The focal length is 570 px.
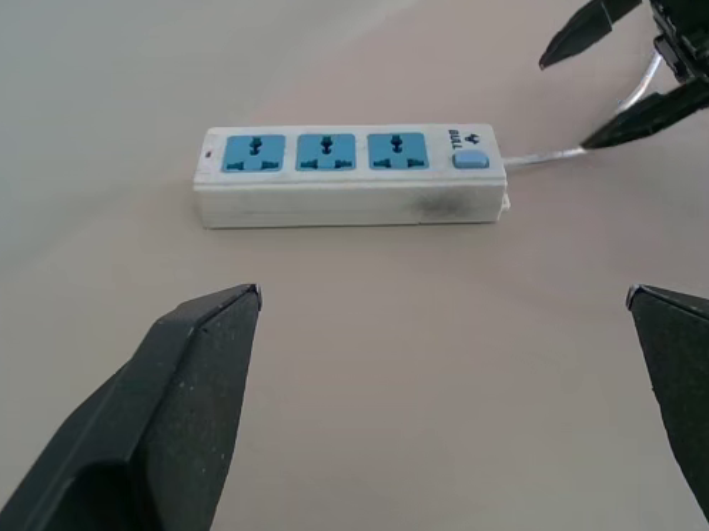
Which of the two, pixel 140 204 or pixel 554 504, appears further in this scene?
pixel 140 204

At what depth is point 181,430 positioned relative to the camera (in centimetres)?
6.9

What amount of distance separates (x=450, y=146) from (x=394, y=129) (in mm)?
36

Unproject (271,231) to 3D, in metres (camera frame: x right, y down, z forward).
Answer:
(-0.046, -0.019, 0.324)

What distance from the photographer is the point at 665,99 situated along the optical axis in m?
0.308

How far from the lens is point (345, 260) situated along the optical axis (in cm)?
30.6

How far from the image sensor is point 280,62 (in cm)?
47.3

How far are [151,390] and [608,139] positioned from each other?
330mm

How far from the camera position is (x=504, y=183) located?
0.311m

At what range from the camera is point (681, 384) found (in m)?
0.082

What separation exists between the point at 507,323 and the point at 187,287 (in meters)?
0.163

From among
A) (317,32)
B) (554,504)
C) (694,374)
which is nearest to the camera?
(694,374)

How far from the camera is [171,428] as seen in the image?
0.067m

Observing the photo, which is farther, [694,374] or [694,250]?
[694,250]

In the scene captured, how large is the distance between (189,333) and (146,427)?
1.7cm

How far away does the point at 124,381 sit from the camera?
2.68 inches

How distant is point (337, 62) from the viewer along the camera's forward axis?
1.558 feet

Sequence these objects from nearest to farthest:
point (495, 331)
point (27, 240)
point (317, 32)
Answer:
1. point (495, 331)
2. point (27, 240)
3. point (317, 32)

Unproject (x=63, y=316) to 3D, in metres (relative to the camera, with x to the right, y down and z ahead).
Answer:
(-0.141, 0.025, 0.280)

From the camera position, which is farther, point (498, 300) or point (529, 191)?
point (529, 191)

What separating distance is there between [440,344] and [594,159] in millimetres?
194

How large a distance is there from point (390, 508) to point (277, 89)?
330 mm

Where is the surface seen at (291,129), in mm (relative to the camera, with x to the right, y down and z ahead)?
(-37, -82, 341)
